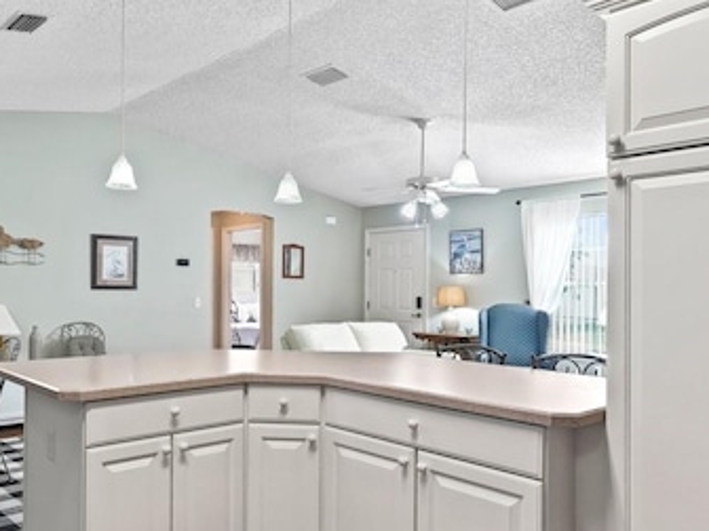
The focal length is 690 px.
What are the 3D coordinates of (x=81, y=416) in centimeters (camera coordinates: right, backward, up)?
(-95, -227, -52)

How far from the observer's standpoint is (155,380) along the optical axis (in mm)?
2478

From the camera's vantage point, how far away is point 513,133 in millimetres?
6176

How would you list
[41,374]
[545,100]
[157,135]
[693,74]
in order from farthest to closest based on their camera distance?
[157,135]
[545,100]
[41,374]
[693,74]

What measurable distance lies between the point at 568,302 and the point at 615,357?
18.7 ft

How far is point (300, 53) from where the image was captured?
496 cm

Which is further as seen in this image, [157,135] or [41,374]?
[157,135]

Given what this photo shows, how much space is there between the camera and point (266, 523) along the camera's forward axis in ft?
9.03

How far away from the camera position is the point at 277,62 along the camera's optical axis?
519cm

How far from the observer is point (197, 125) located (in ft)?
22.2

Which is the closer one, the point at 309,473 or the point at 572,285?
the point at 309,473

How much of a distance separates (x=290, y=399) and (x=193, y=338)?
4.70 metres

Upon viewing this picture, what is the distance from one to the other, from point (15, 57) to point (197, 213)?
11.2ft

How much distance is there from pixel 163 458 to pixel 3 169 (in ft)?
14.1

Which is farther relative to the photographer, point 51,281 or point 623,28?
point 51,281

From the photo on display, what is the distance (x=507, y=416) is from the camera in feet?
7.09

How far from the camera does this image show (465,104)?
526 cm

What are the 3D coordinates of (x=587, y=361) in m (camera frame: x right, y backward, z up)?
(1.80, -5.75, -0.76)

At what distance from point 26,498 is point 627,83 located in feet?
8.65

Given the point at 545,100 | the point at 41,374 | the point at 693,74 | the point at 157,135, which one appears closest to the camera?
the point at 693,74

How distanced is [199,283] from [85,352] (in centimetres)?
154

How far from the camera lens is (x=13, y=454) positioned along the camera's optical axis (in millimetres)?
4640

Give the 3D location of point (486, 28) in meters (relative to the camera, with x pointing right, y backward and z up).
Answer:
(0.78, -4.39, 1.46)
